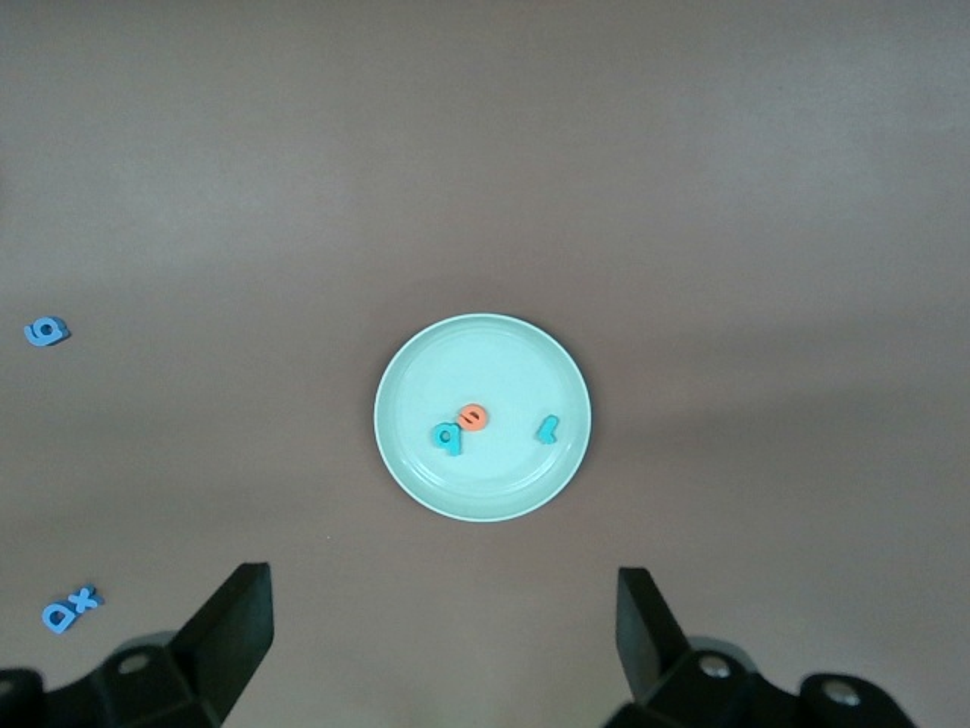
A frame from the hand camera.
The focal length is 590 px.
The physical width of the blue plate comes out to 19.9 cm.
